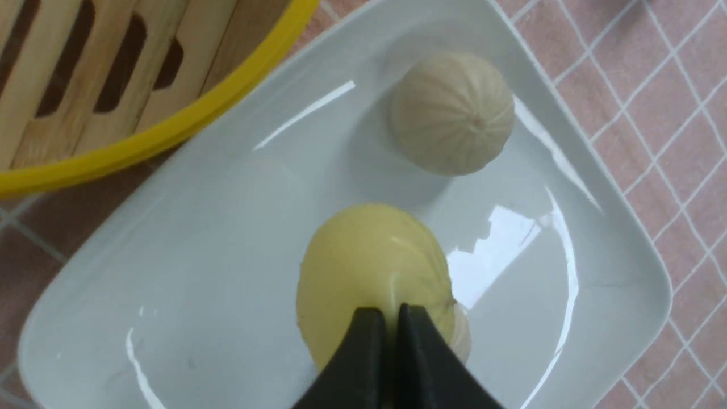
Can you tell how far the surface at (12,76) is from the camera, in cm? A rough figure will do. 15 centimeters
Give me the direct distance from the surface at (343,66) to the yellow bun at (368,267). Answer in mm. 108 millimeters
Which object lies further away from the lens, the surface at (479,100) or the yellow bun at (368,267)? the surface at (479,100)
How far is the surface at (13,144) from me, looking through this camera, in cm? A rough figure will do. 15 centimeters
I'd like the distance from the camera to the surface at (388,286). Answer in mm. 115 millimeters
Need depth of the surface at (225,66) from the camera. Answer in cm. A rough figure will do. 17 centimeters
